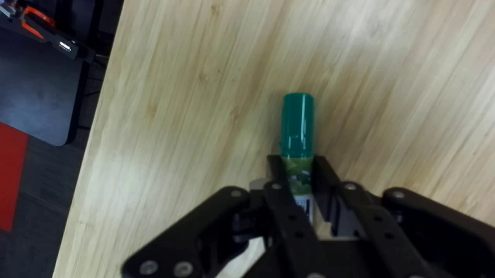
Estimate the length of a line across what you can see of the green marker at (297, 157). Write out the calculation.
Real span ≈ 1.7 cm
Edges: (281, 157), (312, 157)
Apparent span = 312 - 281 = 31 px
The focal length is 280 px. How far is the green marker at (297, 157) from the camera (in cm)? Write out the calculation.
Depth = focal length · real span / apparent span = 280 · 1.7 / 31 = 15.4 cm
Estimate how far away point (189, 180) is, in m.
0.189
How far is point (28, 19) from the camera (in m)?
0.339
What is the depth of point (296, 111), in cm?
15.4
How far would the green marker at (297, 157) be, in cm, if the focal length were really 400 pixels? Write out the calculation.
Depth = focal length · real span / apparent span = 400 · 1.7 / 31 = 21.9 cm
